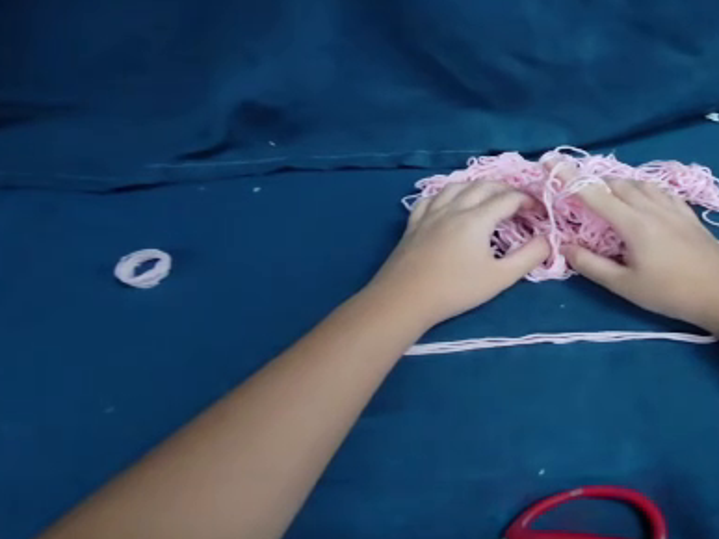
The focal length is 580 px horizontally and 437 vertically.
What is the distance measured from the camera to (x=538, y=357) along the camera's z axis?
14.63 inches

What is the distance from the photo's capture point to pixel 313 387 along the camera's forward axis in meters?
0.341

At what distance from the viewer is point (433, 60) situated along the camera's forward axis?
478mm

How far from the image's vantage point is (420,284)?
0.377m

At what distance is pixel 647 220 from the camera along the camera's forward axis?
1.133ft

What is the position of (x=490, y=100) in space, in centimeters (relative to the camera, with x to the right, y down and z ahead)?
(11.5, -20.1, 49.6)

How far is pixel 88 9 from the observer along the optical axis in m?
0.534

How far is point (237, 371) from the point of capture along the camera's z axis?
1.461ft

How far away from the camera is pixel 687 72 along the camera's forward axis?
0.412m

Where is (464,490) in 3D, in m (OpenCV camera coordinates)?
(0.059, 0.152, 0.331)

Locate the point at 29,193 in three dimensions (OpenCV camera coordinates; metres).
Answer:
(-0.293, -0.102, 0.648)

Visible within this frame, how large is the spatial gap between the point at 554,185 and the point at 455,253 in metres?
0.094

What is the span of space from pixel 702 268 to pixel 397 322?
0.191 meters

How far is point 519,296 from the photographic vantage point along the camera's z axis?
15.94 inches
